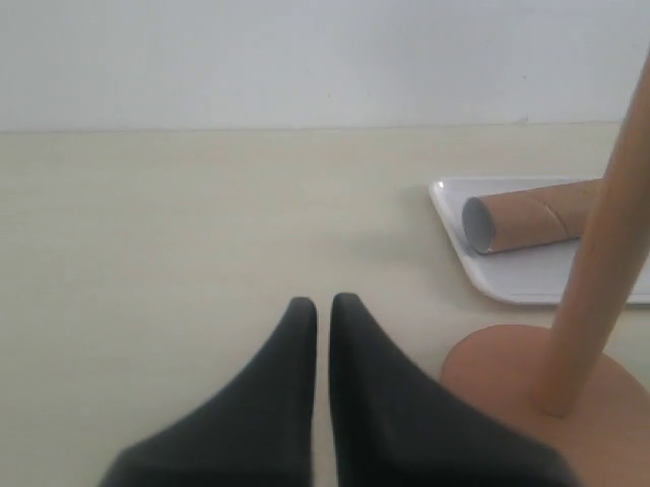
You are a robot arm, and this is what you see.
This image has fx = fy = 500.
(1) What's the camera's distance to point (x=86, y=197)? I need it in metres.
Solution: 0.532 metres
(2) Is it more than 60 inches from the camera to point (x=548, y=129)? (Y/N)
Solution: N
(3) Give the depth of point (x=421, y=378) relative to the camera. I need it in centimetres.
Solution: 8.0 centimetres
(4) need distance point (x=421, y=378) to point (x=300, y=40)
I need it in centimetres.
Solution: 60.5 centimetres
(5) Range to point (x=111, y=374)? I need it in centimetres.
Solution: 33.8 centimetres
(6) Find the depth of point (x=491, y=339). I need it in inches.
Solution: 13.8 inches
